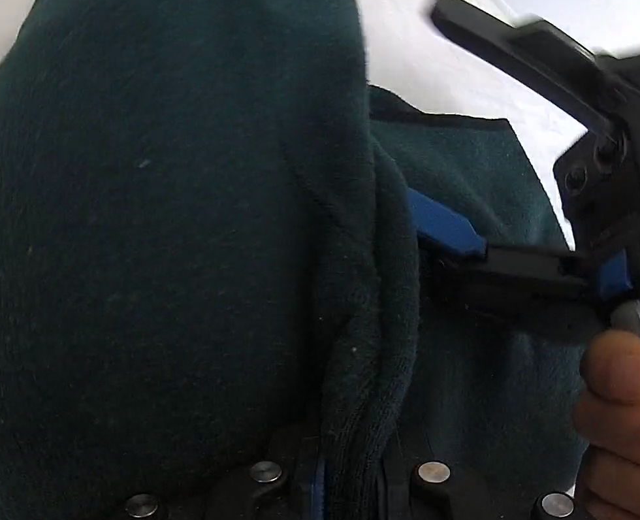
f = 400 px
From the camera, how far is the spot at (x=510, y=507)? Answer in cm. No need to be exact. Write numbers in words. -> Six centimetres.
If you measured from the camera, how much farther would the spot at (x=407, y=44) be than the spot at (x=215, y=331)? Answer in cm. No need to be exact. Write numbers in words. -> Eighteen centimetres.
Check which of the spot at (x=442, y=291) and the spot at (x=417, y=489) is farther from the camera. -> The spot at (x=442, y=291).
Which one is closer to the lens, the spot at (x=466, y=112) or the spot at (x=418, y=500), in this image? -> The spot at (x=418, y=500).
